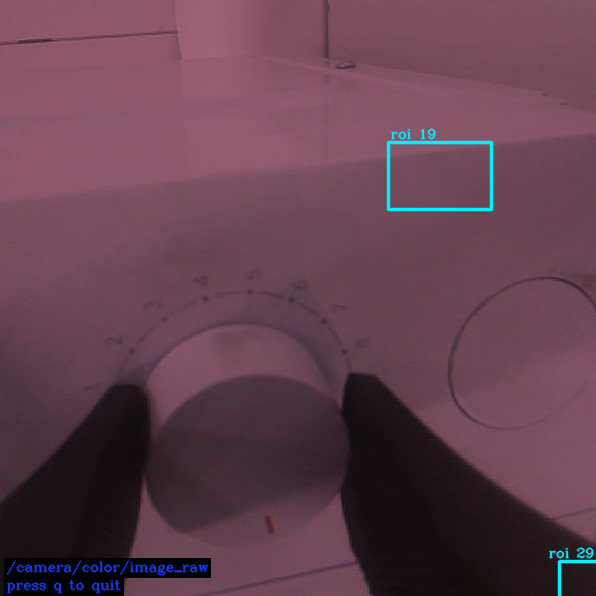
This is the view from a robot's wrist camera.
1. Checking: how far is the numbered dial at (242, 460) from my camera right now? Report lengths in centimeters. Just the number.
10.9
